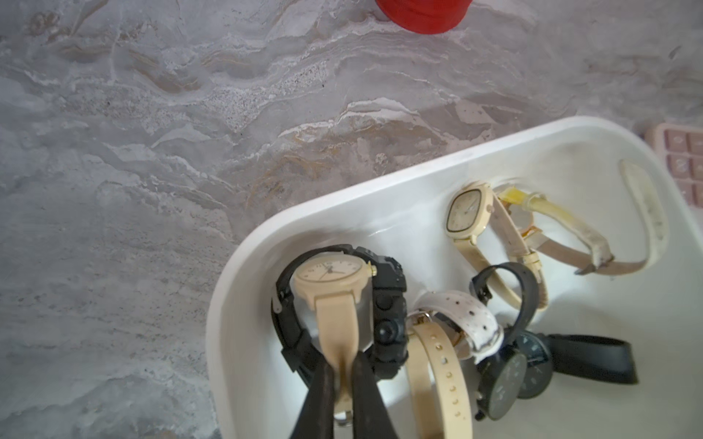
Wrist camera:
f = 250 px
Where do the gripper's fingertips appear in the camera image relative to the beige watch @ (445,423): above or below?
Above.

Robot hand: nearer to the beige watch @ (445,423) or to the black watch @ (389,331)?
The black watch.

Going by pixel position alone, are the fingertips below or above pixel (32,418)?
Above.

